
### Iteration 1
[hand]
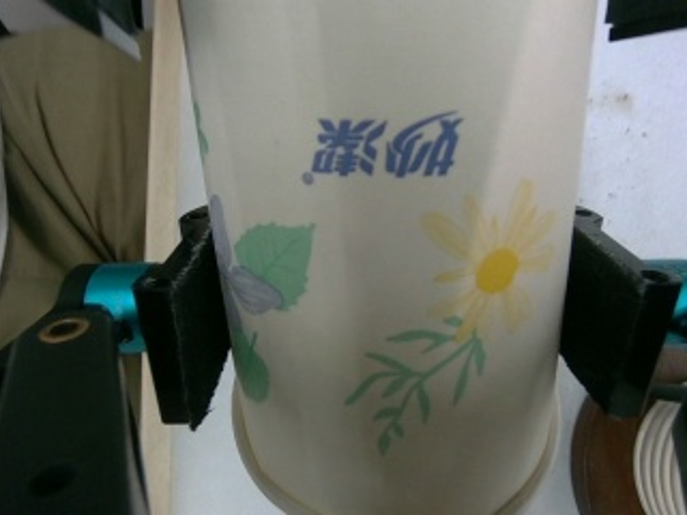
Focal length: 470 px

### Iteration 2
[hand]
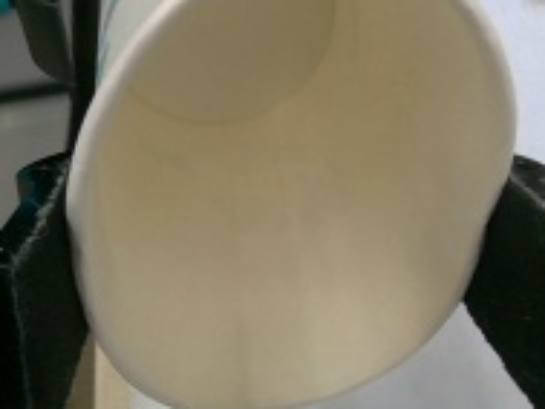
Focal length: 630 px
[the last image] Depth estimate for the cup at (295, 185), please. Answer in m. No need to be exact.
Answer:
0.14 m

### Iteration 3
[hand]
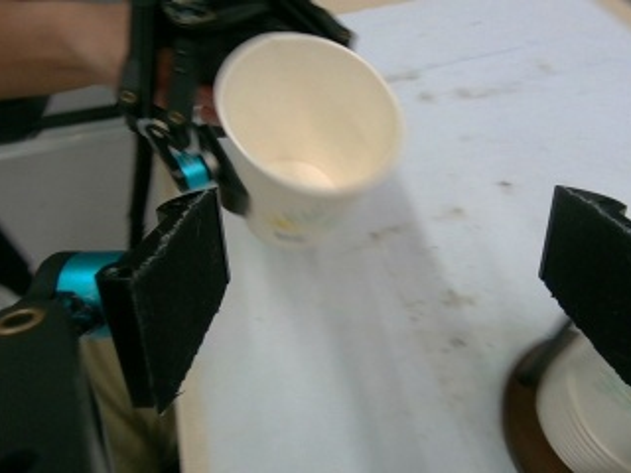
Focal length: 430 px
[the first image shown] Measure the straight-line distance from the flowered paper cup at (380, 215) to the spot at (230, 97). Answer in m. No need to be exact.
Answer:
0.03 m
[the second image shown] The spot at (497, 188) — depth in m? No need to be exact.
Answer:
0.10 m

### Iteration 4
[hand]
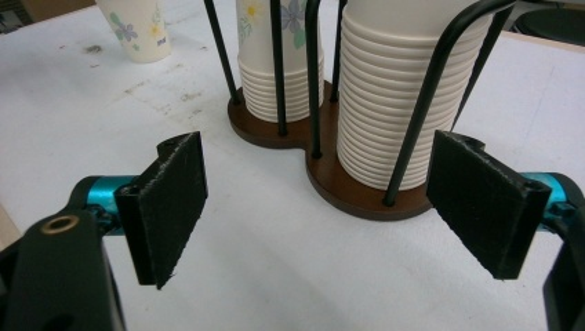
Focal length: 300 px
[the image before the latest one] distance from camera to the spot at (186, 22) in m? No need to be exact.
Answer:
0.20 m
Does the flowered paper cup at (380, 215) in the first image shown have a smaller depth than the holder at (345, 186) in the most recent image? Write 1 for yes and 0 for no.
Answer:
1
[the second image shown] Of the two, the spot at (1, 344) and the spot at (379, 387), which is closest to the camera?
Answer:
the spot at (1, 344)
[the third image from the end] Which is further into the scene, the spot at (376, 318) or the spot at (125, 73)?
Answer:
the spot at (376, 318)
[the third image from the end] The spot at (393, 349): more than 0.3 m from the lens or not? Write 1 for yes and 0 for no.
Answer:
0
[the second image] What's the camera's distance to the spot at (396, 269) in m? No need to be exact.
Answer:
0.11 m
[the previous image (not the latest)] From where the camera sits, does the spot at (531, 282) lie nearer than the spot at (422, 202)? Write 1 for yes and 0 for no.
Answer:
1
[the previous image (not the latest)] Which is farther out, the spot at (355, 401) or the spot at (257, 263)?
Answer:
the spot at (257, 263)
